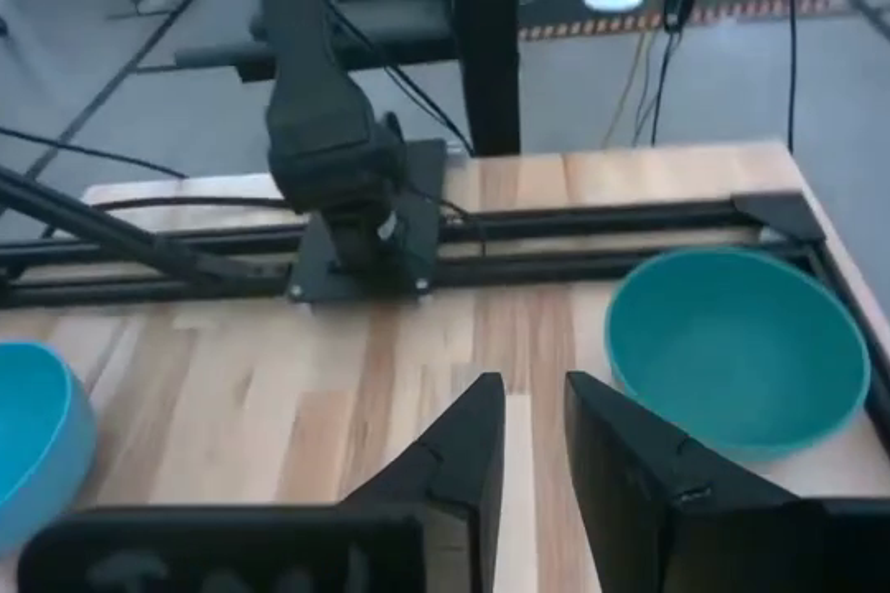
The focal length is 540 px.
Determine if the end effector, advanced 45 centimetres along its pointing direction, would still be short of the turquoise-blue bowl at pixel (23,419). no
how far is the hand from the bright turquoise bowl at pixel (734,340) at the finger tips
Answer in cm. It measures 31.9 centimetres.
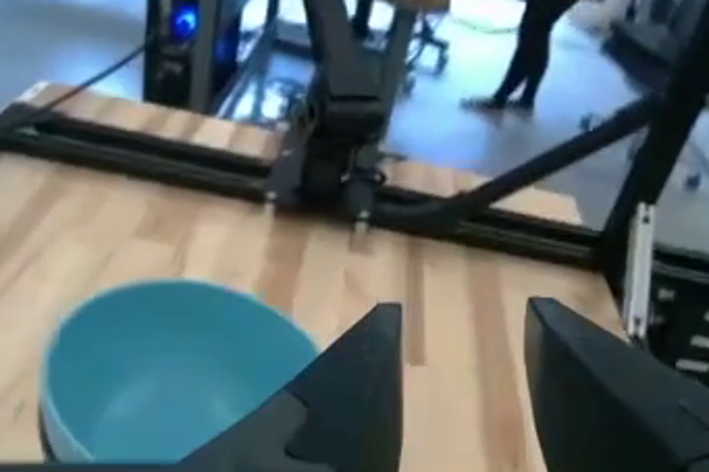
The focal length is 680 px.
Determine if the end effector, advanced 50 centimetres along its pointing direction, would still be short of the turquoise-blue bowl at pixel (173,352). no
